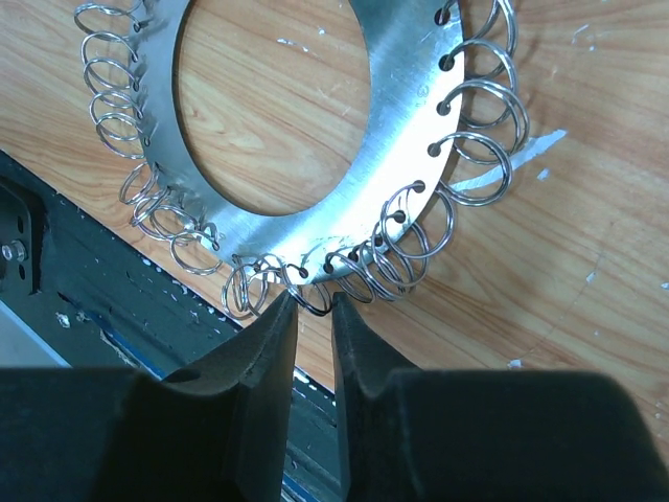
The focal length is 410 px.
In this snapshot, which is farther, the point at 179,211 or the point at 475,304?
the point at 179,211

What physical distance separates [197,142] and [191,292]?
0.072 metres

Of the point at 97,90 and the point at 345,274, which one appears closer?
the point at 345,274

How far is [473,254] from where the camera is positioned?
0.125 metres

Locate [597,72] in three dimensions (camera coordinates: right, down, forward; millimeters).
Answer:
(65, -43, 98)

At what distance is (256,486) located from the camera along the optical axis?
7.4 cm

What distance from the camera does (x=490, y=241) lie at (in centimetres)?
12.2

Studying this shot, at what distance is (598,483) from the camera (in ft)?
0.093

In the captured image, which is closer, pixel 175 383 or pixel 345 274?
pixel 175 383

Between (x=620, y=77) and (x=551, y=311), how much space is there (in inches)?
2.50

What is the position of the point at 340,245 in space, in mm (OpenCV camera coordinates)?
(3, -1, 143)

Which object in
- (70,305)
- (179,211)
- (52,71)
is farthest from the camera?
(70,305)

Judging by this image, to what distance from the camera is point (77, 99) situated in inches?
7.75

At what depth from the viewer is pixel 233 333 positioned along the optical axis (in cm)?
18.9

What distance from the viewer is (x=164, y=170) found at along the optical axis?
17.7 cm

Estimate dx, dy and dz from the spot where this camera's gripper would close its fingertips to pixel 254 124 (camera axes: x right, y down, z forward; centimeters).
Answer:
(-2.2, -6.5, 0.2)

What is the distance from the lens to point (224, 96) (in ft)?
0.505

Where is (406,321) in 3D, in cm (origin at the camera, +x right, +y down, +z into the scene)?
(2.6, 2.6, 14.3)

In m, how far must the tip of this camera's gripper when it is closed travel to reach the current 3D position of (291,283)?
0.015

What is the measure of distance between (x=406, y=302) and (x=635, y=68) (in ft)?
0.293

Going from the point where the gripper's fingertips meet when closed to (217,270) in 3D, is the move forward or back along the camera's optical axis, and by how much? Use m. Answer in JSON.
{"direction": "forward", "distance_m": 0.034}

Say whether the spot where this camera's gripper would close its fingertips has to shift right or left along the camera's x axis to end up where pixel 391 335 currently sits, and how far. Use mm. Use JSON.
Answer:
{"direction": "right", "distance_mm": 28}

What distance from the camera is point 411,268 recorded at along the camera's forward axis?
135 millimetres

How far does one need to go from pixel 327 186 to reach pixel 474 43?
0.206 ft

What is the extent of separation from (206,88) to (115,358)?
0.561 ft

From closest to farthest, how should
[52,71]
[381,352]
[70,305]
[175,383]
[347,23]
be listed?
[175,383]
[381,352]
[347,23]
[52,71]
[70,305]

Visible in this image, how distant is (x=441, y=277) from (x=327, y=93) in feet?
0.233
